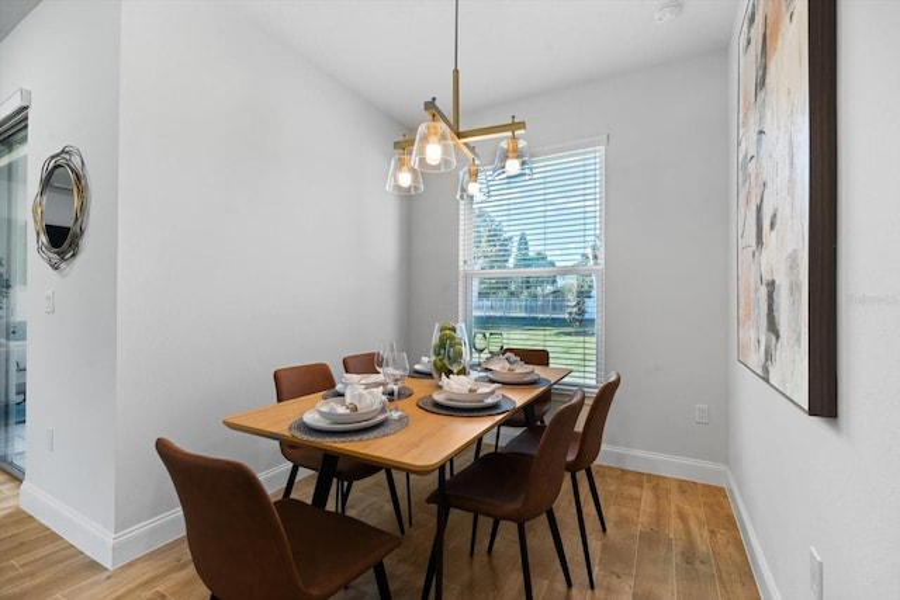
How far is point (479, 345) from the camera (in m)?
2.438
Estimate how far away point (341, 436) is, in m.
1.288
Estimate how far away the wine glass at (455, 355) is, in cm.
188.4
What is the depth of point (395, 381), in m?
1.709
